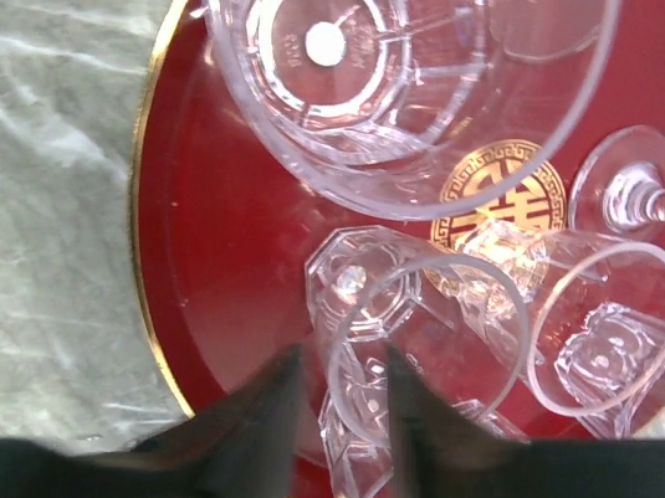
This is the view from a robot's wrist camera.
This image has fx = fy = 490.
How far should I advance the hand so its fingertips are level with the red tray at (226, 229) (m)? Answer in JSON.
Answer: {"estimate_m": 0.052}
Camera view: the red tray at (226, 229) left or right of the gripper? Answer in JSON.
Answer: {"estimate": "left"}
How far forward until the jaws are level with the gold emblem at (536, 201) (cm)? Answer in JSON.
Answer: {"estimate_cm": 9.2}
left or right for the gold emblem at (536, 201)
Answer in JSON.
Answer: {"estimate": "right"}
